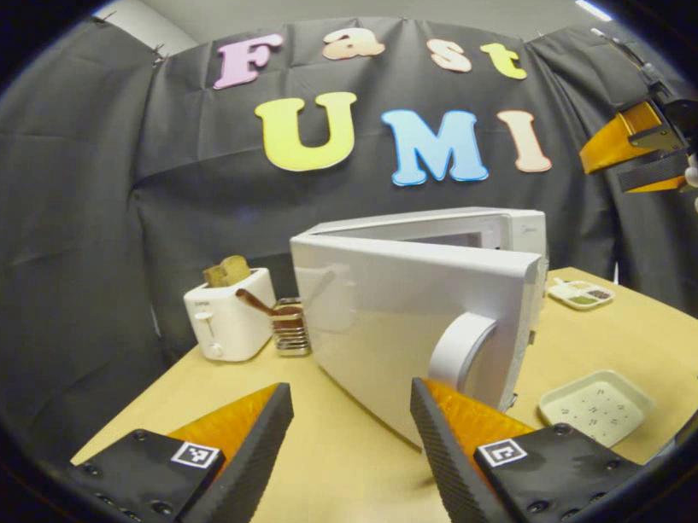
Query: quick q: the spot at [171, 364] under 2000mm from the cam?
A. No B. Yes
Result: B.
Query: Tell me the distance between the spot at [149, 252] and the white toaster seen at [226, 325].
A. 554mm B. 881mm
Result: A.
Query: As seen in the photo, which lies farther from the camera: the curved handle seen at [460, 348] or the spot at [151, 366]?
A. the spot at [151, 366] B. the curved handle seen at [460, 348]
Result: A.
